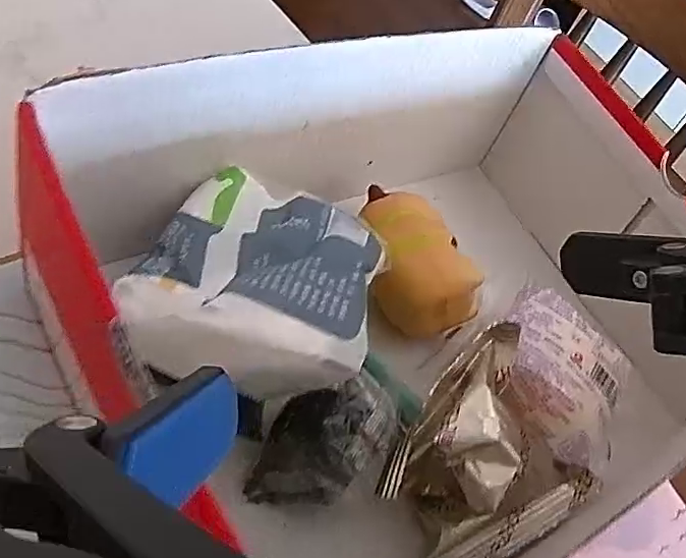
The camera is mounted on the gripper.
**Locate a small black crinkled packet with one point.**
(312, 446)

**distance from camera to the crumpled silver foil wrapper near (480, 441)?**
27.8 cm

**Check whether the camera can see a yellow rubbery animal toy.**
yes

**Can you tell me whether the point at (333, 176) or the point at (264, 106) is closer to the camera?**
the point at (264, 106)

